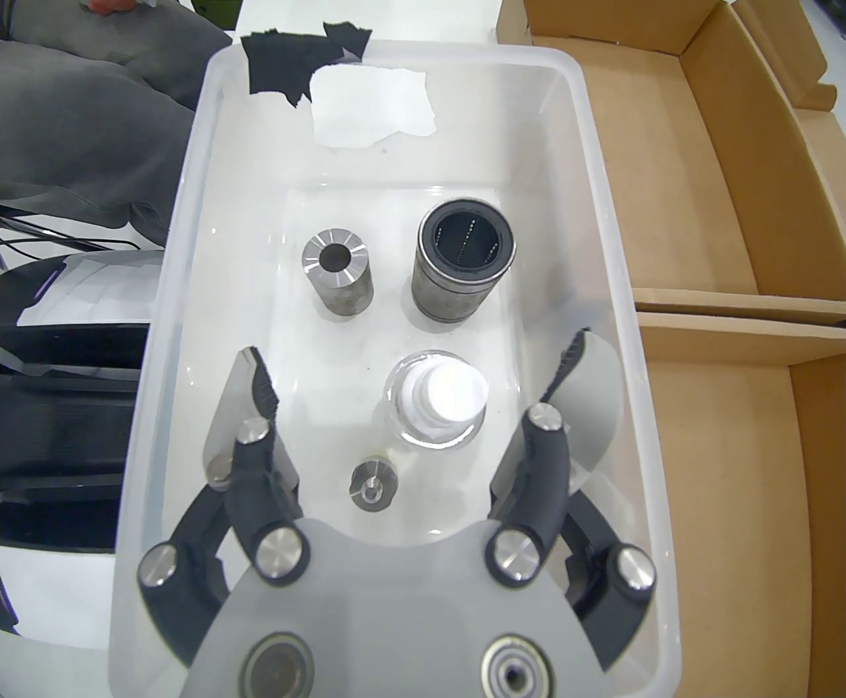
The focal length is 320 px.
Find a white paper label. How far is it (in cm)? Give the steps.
Location: (369, 110)
Opposite edges: (311, 109), (430, 101)
Span in pixels = √((430 − 311)² + (109 − 101)²) = 119 px
True span ≈ 7.2 cm
Depth = focal length × true span ÷ span in pixels = 320 × 7.2 ÷ 119 = 19.4 cm
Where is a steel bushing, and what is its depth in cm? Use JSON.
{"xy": [337, 270], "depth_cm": 18.6}
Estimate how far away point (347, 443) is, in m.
0.204
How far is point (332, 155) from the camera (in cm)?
22.2
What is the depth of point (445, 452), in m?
0.205
